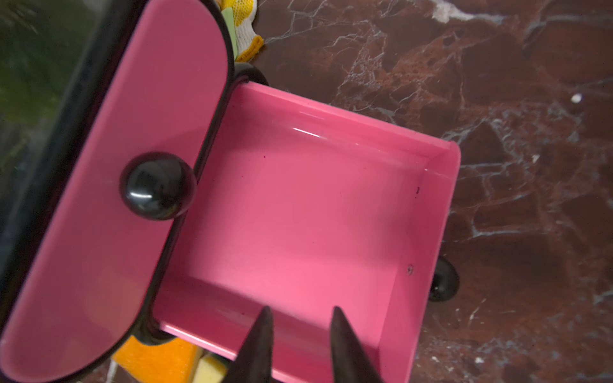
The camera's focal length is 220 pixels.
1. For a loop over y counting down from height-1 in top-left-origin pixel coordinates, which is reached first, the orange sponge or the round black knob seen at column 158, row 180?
the orange sponge
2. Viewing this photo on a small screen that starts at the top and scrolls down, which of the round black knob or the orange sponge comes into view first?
the round black knob
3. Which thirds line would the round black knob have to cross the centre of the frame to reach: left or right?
right
